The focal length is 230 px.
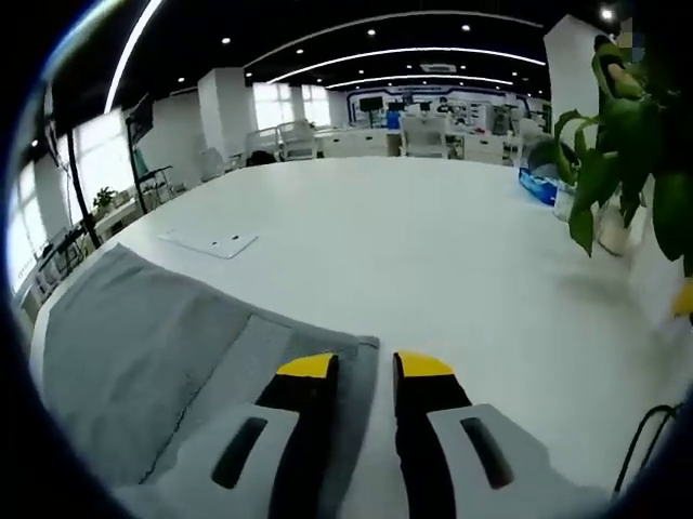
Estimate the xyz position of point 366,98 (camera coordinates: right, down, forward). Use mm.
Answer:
(216, -3811, 4764)

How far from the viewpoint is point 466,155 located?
1954mm

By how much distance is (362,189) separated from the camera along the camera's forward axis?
0.407 metres

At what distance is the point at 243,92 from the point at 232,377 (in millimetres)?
5210

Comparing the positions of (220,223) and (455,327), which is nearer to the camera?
(455,327)

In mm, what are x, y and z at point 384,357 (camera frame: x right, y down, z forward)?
(16, 63, 128)

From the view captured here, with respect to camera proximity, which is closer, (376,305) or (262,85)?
(376,305)

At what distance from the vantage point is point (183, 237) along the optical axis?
12.56 inches

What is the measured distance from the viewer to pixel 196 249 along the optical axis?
27.2 cm

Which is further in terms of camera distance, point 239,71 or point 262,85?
point 262,85

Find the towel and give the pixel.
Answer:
(130, 356)

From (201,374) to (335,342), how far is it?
0.325 ft

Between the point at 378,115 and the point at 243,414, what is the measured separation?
613.5cm

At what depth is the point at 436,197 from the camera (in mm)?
348

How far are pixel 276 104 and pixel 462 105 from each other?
16.057ft

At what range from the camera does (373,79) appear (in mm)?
5268

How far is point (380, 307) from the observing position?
6.45 inches

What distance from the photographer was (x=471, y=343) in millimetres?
127
